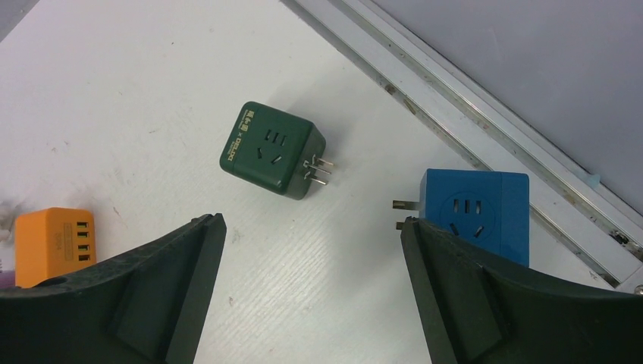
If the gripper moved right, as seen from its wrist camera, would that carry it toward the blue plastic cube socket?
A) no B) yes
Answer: B) yes
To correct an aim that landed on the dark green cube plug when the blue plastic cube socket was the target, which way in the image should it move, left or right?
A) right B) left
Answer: A) right
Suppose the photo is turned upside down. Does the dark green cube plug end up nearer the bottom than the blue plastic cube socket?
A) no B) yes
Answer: B) yes
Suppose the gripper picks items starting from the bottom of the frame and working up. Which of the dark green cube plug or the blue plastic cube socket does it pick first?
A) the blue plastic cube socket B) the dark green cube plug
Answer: A) the blue plastic cube socket
